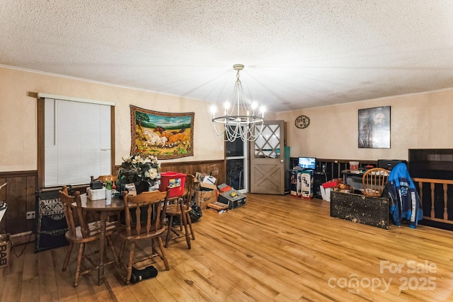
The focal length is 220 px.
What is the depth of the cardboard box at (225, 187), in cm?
537.1
